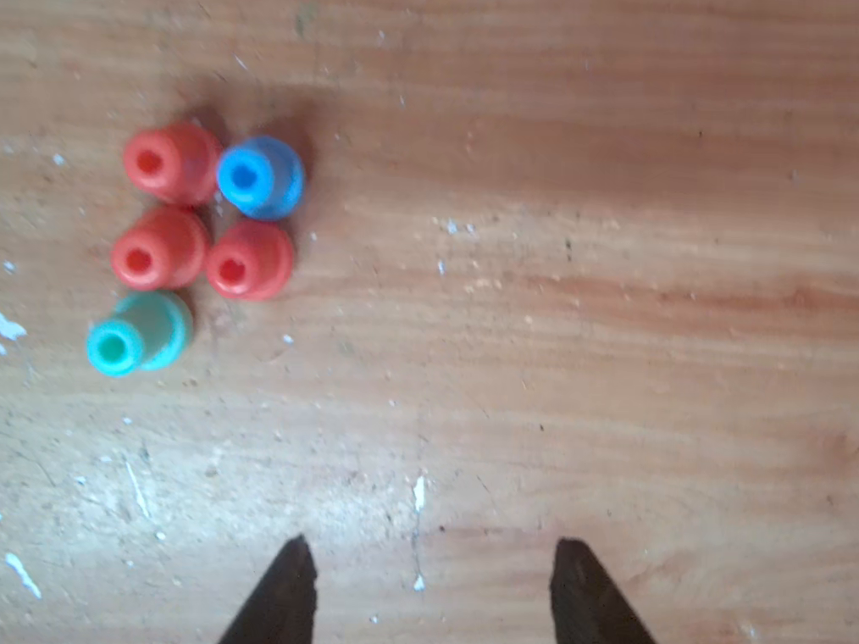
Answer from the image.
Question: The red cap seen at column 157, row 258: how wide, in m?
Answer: 0.031m

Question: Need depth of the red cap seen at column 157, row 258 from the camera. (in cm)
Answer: 17.0cm

